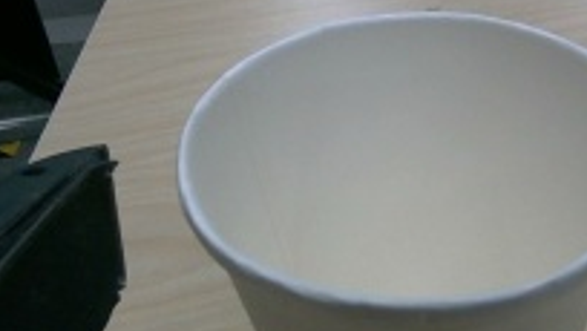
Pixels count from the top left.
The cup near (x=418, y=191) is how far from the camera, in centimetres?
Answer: The depth is 14.1 cm.
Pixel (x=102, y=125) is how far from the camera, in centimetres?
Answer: The depth is 27.4 cm.
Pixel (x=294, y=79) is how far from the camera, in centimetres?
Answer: The depth is 12.5 cm.
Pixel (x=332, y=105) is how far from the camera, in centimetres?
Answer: The depth is 13.1 cm.
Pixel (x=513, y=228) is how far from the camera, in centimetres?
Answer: The depth is 13.1 cm.
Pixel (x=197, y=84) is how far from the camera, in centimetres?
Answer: The depth is 29.0 cm.
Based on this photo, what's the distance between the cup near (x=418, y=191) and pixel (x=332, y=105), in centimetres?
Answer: Best guess: 3.0 cm.
